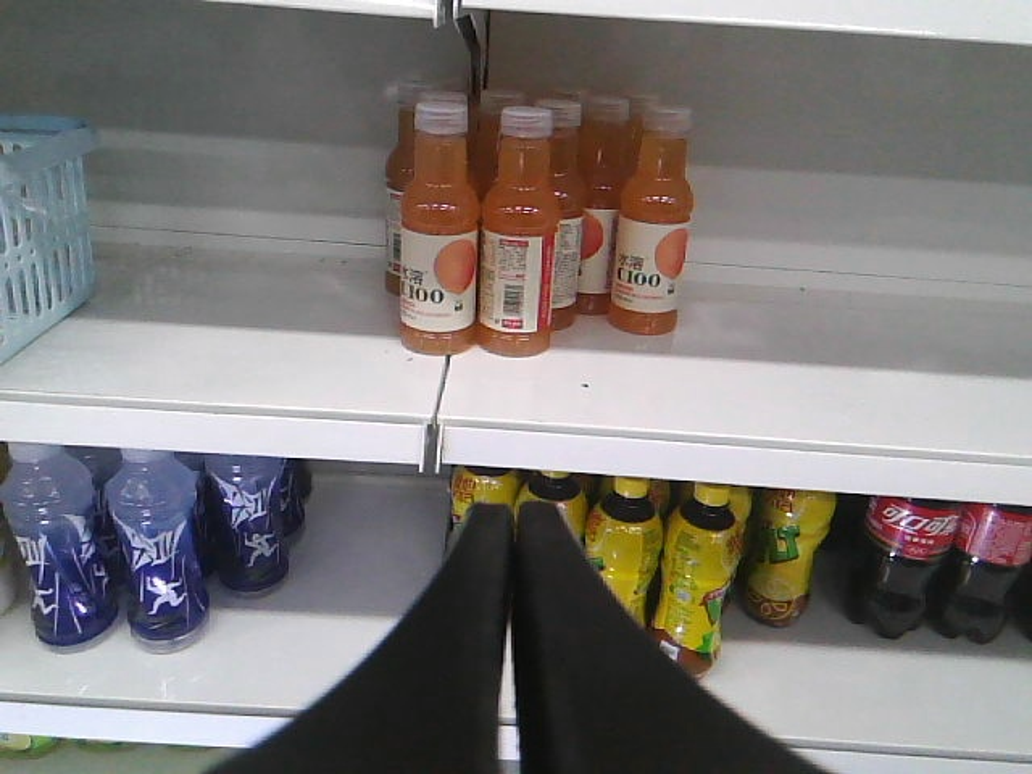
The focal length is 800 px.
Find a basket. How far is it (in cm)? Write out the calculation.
Location: (49, 274)
Edge pixels: (48, 116), (48, 328)
Apparent size = 328 - 116 = 212 px
Physical size ≈ 18.1 cm
Distance from the camera = focal length * physical size / apparent size = 800 * 18.1 / 212 = 68.3 cm
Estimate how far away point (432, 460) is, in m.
0.568
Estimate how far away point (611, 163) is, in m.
0.713
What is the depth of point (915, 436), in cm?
58.4
